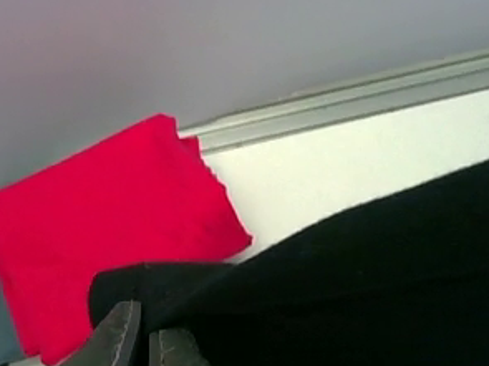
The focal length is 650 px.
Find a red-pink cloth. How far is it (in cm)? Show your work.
Pixel: (133, 199)
Opposite edges: (4, 288), (214, 175)
Apparent span = √((214 - 4)² + (288 - 175)²) = 238 px
Actual span ≈ 23.2 cm
Distance from the camera = focal length · actual span / apparent span = 650 · 23.2 / 238 = 63.4 cm
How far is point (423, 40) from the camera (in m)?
0.752
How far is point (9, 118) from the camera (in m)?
0.759
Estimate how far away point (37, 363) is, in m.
0.673
